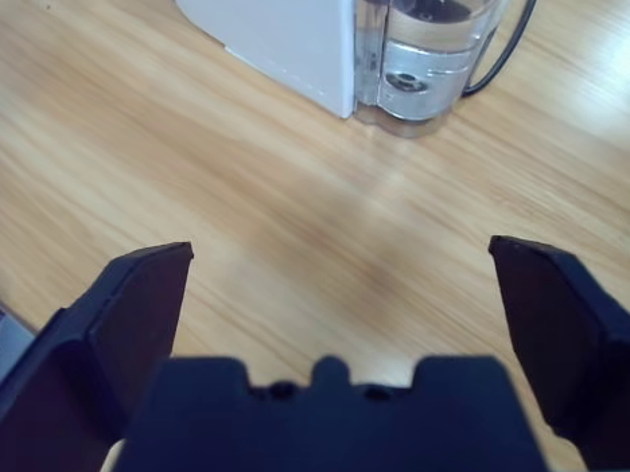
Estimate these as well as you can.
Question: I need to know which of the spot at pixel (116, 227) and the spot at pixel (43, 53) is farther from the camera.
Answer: spot at pixel (43, 53)

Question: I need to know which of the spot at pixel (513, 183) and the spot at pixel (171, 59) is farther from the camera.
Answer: spot at pixel (171, 59)

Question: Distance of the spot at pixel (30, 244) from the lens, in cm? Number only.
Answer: 31.7

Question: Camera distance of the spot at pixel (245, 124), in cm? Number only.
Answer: 33.1

